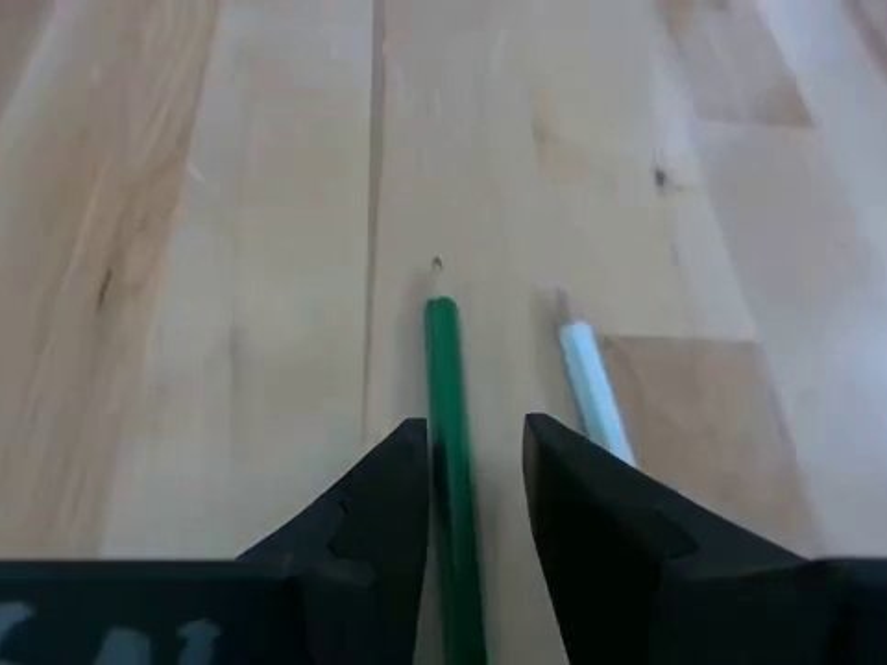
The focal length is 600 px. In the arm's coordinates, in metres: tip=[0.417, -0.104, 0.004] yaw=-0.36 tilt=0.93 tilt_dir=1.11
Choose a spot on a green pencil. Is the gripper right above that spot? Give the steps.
Green pencil: at (448, 396)
Where the gripper would land: (469, 450)
Offset right in the picture ≈ -0.004 m
Offset up in the picture ≈ 0.011 m
Picture right, in the arm's axes = (cos(yaw), sin(yaw)) = (cos(-0.36), sin(-0.36)) = (0.936, -0.352)
Picture up, in the arm's axes = (-sin(yaw), cos(yaw)) = (0.352, 0.936)
Move = offset right * picture right + offset up * picture up = -0.004 * (0.936, -0.352) + 0.011 * (0.352, 0.936) = (0.000, 0.012) m
New position = tip + move = (0.417, -0.104) + (0.000, 0.012) = (0.417, -0.092) m
Length of the move = sqrt(0.000^2 + 0.012^2) = 0.012 m
Lined up (within 0.02 m)? 0.012 < 0.02, so yes
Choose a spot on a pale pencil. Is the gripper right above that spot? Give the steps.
Pale pencil: at (588, 386)
Where the gripper would land: (469, 450)
Offset right in the picture ≈ 0.025 m
Offset up in the picture ≈ 0.016 m
Picture right, in the arm's axes = (cos(yaw), sin(yaw)) = (cos(-0.36), sin(-0.36)) = (0.936, -0.352)
Picture up, in the arm's axes = (-sin(yaw), cos(yaw)) = (0.352, 0.936)
Move = offset right * picture right + offset up * picture up = 0.025 * (0.936, -0.352) + 0.016 * (0.352, 0.936) = (0.029, 0.006) m
New position = tip + move = (0.417, -0.104) + (0.029, 0.006) = (0.446, -0.098) m
Length of the move = sqrt(0.029^2 + 0.006^2) = 0.030 m
Lined up (within 0.02 m)? 0.030 >= 0.02, so no
